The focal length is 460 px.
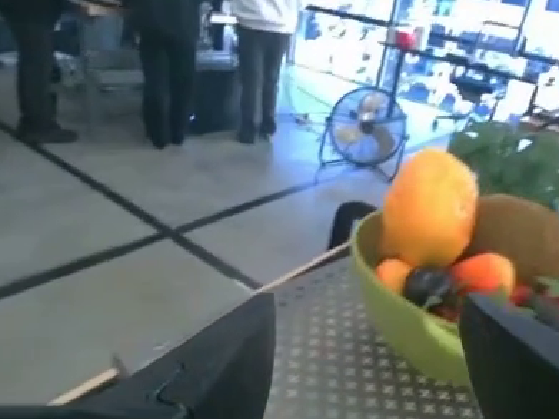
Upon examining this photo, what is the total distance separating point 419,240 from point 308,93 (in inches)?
190.85

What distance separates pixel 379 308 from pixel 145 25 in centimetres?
319.6

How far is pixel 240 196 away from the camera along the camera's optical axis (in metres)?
2.82

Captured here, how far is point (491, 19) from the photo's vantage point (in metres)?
3.85

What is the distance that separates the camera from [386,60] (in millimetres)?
4490

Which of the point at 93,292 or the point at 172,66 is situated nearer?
the point at 93,292

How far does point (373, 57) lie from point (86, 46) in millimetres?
2710

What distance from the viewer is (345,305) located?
0.34m

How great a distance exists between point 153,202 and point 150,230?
0.32 m

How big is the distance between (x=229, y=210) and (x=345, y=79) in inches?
115.10

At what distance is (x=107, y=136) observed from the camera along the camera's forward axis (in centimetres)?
347.5

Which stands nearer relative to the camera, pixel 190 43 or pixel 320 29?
pixel 190 43

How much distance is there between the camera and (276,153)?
3.59 meters

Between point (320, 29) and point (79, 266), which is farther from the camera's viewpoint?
point (320, 29)

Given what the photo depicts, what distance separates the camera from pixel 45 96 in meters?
3.23

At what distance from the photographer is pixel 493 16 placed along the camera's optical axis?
3831 mm

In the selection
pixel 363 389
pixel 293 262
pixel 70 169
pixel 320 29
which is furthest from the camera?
pixel 320 29

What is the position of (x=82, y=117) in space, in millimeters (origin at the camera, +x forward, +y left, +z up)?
(3696, 1461, 680)

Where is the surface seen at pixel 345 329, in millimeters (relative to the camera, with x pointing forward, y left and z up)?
(311, -46, -83)

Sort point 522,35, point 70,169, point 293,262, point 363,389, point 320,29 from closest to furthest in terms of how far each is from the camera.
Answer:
point 363,389 < point 293,262 < point 70,169 < point 522,35 < point 320,29

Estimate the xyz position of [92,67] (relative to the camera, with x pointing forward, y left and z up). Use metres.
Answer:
(3.356, 1.255, 0.957)

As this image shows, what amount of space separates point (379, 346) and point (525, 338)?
0.770 ft

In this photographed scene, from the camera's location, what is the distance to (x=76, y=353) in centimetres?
159.0
